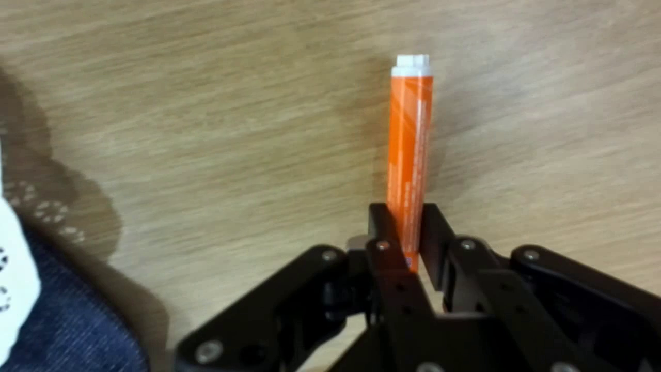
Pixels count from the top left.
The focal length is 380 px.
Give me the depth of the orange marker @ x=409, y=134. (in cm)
14.5 cm

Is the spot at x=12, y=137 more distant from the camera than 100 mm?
yep

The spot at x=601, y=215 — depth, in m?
0.200 m

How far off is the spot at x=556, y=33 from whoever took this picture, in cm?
16.4 cm

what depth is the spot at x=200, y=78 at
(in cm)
15.9 cm

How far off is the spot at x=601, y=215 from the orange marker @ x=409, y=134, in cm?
12.9 cm

